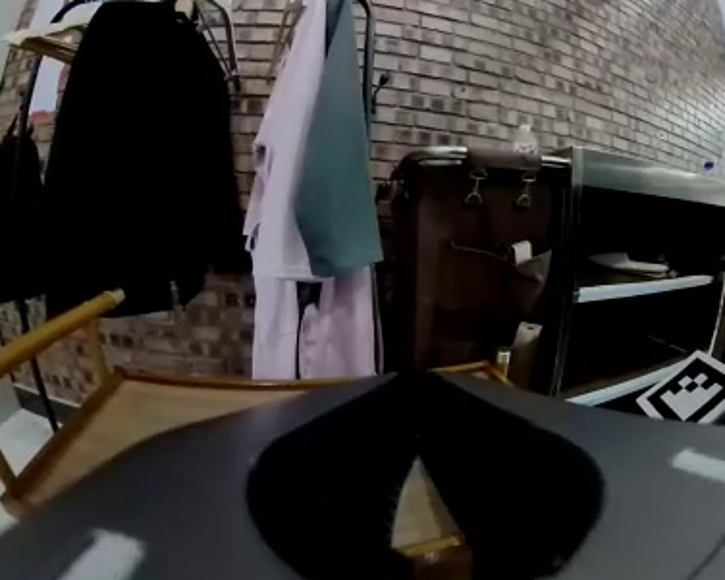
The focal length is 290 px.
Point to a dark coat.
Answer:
[128, 168]

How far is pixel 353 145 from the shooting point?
0.42 m

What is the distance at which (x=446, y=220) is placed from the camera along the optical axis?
513 millimetres

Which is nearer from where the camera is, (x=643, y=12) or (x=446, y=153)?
(x=446, y=153)

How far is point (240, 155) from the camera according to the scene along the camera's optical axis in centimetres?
81.5

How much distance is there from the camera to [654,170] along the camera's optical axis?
428 millimetres

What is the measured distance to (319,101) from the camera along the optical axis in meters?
0.39

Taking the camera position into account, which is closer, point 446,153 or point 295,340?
point 446,153

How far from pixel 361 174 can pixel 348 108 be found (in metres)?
0.11

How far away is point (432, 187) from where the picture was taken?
0.51 meters

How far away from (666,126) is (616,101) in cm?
44.7

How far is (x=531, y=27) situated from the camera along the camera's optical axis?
0.72 m

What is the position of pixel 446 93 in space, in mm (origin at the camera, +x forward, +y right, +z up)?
(795, 262, 650)

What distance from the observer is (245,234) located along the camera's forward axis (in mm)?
823

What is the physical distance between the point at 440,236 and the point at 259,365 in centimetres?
48.4

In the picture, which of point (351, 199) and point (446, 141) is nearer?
point (351, 199)

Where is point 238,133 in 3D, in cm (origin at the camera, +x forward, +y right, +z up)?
(79.5, -39.7, 45.7)

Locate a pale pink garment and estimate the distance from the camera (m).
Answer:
[276, 207], 0.430 m

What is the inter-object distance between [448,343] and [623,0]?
191.3 cm
